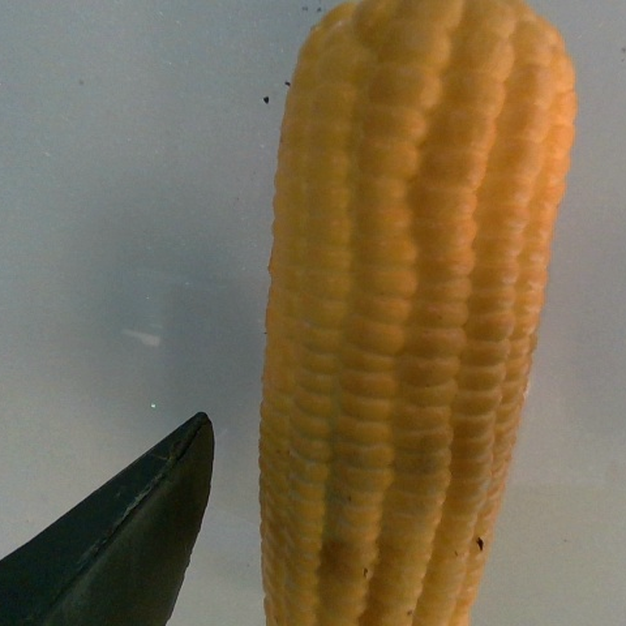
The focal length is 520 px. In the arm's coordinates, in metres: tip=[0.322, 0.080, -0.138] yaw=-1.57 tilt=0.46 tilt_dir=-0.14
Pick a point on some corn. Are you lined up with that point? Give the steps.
Corn: at (410, 299)
Spot straight below the gripper: (424, 435)
Offset right in the picture: about -0.006 m
Offset up in the picture: about 0.027 m
Picture right, in the arm's axes = (cos(yaw), sin(yaw)) = (cos(-1.57), sin(-1.57)) = (0.001, -1.000)
Picture up, in the arm's axes = (-sin(yaw), cos(yaw)) = (1.000, 0.001)
Move = offset right * picture right + offset up * picture up = -0.006 * (0.001, -1.000) + 0.027 * (1.000, 0.001) = (0.027, 0.006) m
Target = tip + move = (0.322, 0.080) + (0.027, 0.006) = (0.349, 0.086) m
Length of the move = sqrt(0.027^2 + 0.006^2) = 0.028 m
Lined up (within 0.02 m)? 0.028 >= 0.02, so no
